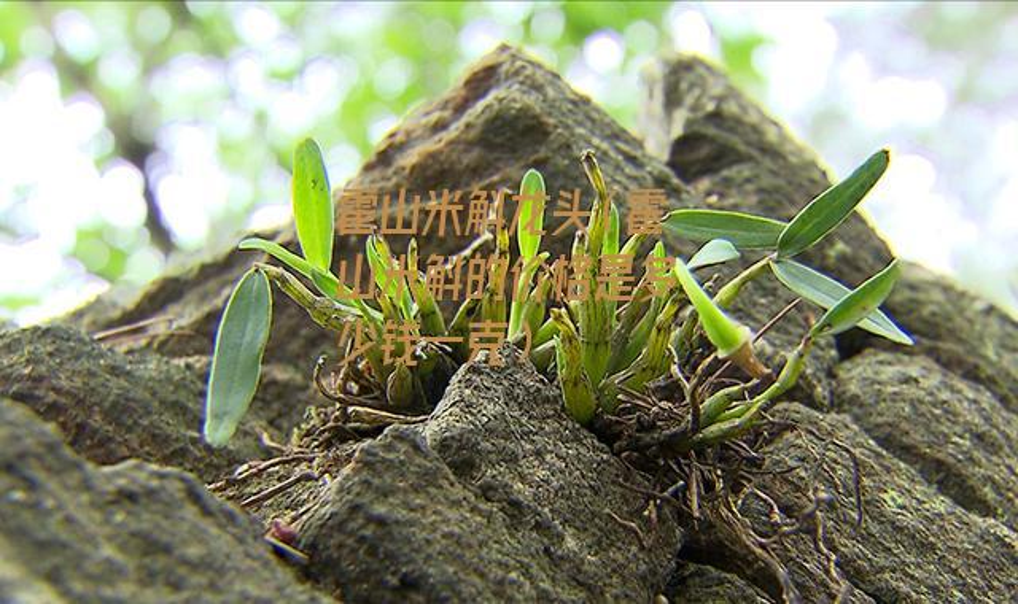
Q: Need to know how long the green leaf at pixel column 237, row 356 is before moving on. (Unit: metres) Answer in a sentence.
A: The estimated length of the green leaf at pixel column 237, row 356 is 0.034m.
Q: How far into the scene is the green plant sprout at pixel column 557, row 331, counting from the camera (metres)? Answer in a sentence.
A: The green plant sprout at pixel column 557, row 331 is at a depth of 0.294m.
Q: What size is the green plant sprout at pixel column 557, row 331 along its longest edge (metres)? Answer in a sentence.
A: Tip to tip, the green plant sprout at pixel column 557, row 331 measures about 0.135m.
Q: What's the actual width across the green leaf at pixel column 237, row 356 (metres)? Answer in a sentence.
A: The estimated width of the green leaf at pixel column 237, row 356 is 0.009m.
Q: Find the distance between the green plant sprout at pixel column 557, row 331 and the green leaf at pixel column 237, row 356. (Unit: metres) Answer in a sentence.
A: The distance from the green plant sprout at pixel column 557, row 331 to the green leaf at pixel column 237, row 356 is 0.072m.
